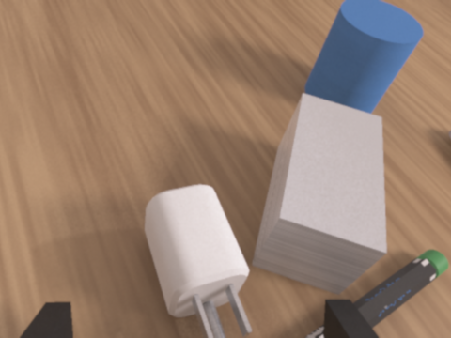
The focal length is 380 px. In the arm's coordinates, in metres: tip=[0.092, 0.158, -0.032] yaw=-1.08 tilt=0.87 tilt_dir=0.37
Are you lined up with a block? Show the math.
Block: at (325, 197)
Where the gripper would land if lowered straight down: (198, 317)
Gap right in the picture ≈ 0.045 m
Gap up in the picture ≈ 0.039 m
Picture right, in the arm's axes = (cos(yaw), sin(yaw)) = (cos(-1.08), sin(-1.08)) = (0.471, -0.882)
Picture up, in the arm's axes = (-sin(yaw), cos(yaw)) = (0.882, 0.471)
Move = gap right · picture right + gap up · picture up = 0.045 · (0.471, -0.882) + 0.039 · (0.882, 0.471) = (0.056, -0.021) m
Goal = tip + move = (0.092, 0.158) + (0.056, -0.021) = (0.148, 0.137) m
Length of the move = √(0.056² + (-0.021)²) = 0.060 m
Lined up (within 0.02 m)? 0.060 ≥ 0.02, so no
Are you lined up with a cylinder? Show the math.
Cylinder: at (363, 53)
Where the gripper would land if lowered straight down: (198, 317)
Gap right in the picture ≈ 0.084 m
Gap up in the picture ≈ 0.131 m
Picture right, in the arm's axes = (cos(yaw), sin(yaw)) = (cos(-1.08), sin(-1.08)) = (0.471, -0.882)
Picture up, in the arm's axes = (-sin(yaw), cos(yaw)) = (0.882, 0.471)
Move = gap right · picture right + gap up · picture up = 0.084 · (0.471, -0.882) + 0.131 · (0.882, 0.471) = (0.155, -0.012) m
Goal = tip + move = (0.092, 0.158) + (0.155, -0.012) = (0.247, 0.146) m
Length of the move = √(0.155² + (-0.012)²) = 0.155 m
Lined up (within 0.02 m)? 0.155 ≥ 0.02, so no
